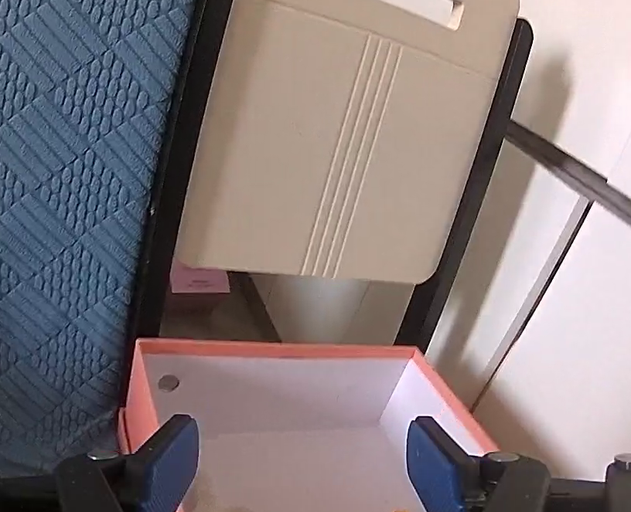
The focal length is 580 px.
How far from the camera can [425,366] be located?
62.8cm

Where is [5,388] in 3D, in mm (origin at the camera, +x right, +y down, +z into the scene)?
(-310, 129, 511)

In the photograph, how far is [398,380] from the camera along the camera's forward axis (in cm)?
65.9

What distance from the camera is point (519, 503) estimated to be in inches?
3.20

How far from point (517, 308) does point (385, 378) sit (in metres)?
0.197

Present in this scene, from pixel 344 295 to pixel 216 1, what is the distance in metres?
0.728

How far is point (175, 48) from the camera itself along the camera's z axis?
0.444 metres

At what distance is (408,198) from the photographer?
1.964 feet

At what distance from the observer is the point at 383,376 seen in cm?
64.7

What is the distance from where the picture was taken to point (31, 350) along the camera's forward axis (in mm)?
515

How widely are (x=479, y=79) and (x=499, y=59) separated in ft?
0.113

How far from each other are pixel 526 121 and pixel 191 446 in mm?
734

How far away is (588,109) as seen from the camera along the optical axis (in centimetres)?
64.8

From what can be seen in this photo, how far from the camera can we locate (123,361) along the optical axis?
0.545 meters

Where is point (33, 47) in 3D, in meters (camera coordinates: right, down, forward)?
(-0.226, -0.173, 0.409)

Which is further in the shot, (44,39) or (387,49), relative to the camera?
(387,49)

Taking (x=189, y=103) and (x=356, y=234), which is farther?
(x=356, y=234)

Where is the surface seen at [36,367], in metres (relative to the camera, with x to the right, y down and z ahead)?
(-0.277, 0.108, 0.522)

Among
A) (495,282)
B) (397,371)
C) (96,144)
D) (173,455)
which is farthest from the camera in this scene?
(495,282)

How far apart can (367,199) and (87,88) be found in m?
0.288

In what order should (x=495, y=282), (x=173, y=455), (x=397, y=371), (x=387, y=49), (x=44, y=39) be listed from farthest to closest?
(x=495, y=282), (x=397, y=371), (x=387, y=49), (x=44, y=39), (x=173, y=455)

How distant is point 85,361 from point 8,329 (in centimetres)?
8.4

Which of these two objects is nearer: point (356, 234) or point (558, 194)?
point (356, 234)
